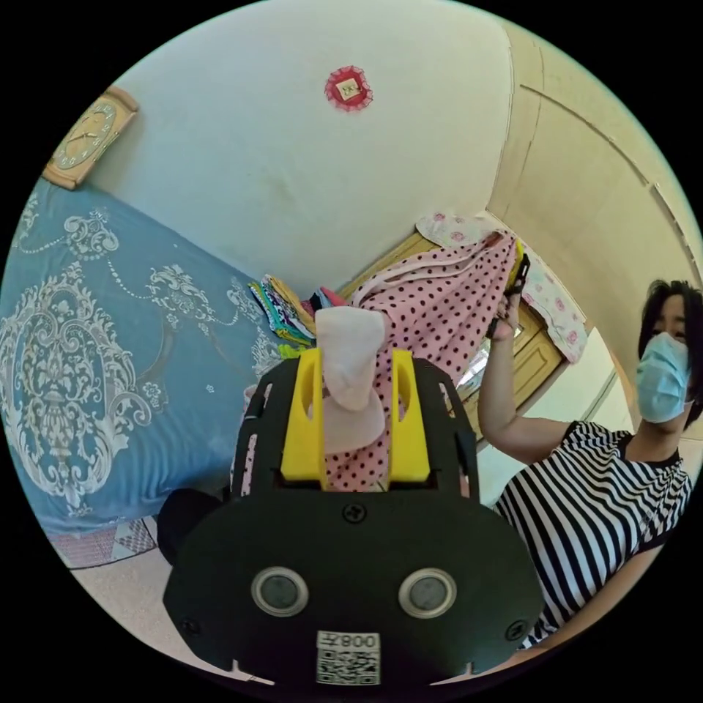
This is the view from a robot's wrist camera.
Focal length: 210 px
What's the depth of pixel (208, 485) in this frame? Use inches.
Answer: Around 11.6 in.
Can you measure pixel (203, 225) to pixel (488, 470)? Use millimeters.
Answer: Around 2542 mm.
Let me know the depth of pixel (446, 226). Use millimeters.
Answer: Around 1585 mm.
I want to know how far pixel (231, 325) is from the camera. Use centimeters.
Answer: Around 68.9 cm.
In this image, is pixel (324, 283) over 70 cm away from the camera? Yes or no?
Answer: Yes.
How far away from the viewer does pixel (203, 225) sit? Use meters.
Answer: Around 0.706 m.
